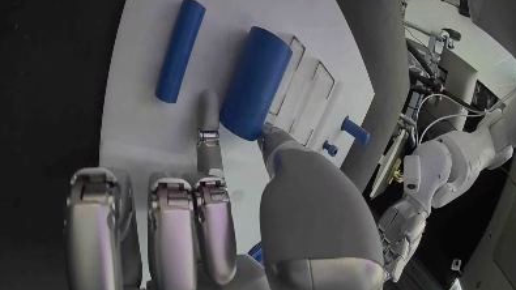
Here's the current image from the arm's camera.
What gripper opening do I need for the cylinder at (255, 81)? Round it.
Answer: ~3 centimeters
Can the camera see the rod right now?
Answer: yep
